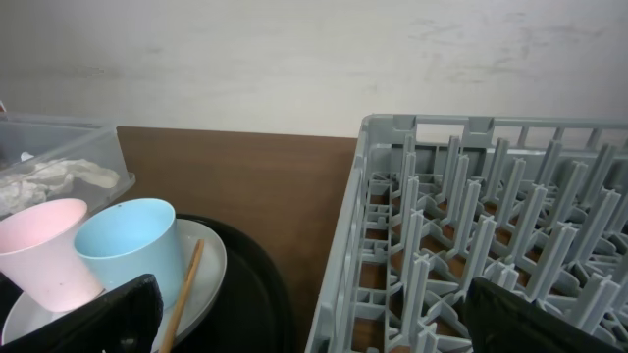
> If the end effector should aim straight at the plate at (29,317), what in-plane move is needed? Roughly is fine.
left by 25 cm / down by 16 cm
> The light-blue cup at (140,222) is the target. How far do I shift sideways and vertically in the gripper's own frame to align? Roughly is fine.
left by 15 cm / down by 8 cm
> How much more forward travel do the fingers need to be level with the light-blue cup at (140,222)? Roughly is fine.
17 cm
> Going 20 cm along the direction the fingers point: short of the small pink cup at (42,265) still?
no
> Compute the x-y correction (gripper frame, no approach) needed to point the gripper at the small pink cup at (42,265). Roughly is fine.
left by 21 cm / down by 10 cm
